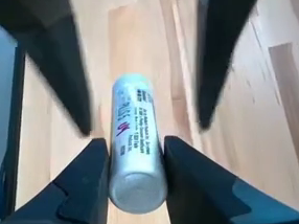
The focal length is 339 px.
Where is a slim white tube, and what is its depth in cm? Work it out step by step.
Pixel: (137, 156)
Opposite edges: (111, 144), (159, 144)
Span in the image = 159 - 111 = 48 px
Actual span: about 1.4 cm
Depth = focal length * actual span / span in the image = 339 * 1.4 / 48 = 9.9 cm
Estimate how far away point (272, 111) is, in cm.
30.9
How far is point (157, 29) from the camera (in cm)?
40.3
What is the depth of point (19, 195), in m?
0.42
